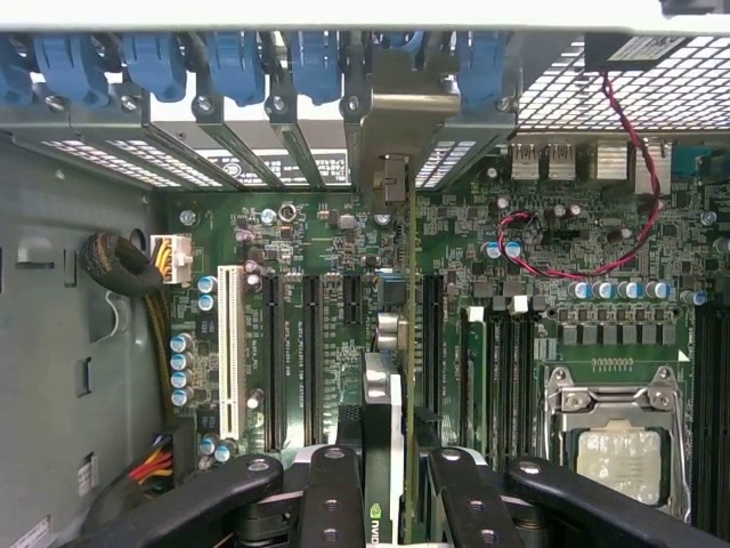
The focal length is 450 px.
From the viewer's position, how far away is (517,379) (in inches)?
9.19

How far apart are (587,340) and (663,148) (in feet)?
0.319

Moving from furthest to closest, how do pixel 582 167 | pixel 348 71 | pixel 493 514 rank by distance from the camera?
1. pixel 582 167
2. pixel 348 71
3. pixel 493 514

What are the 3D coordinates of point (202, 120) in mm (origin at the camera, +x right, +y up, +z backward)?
(-45, 44, -124)

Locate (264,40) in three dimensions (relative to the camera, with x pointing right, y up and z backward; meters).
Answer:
(-0.025, 0.060, -0.113)

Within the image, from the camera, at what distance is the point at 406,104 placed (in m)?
0.113

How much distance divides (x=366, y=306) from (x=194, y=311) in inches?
3.48

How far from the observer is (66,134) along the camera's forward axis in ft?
0.420

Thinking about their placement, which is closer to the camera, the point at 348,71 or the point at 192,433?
the point at 348,71

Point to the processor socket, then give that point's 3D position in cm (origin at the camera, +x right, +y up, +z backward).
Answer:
(615, 440), at (13.0, -8.3, -22.9)

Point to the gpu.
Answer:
(387, 384)

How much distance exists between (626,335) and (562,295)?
0.123 ft

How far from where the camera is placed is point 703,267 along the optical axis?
9.18 inches

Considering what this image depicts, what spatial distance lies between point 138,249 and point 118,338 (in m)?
0.041

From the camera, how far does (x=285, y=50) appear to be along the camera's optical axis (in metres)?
0.117

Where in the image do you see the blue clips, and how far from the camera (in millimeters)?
(234, 62), 107 millimeters

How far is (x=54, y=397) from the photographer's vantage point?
157 mm

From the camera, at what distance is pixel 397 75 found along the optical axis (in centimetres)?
11.2

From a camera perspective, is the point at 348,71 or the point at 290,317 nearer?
the point at 348,71

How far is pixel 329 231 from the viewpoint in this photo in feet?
0.761
